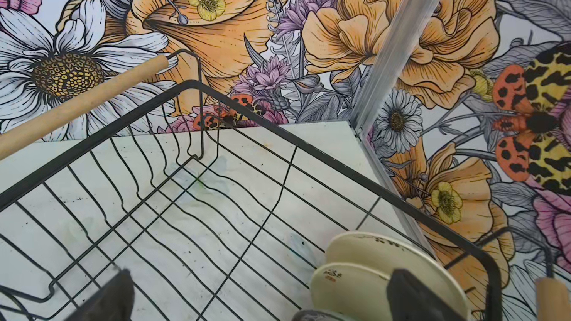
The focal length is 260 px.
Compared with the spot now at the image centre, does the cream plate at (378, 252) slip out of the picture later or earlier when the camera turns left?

earlier

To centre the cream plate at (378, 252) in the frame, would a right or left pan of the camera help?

right

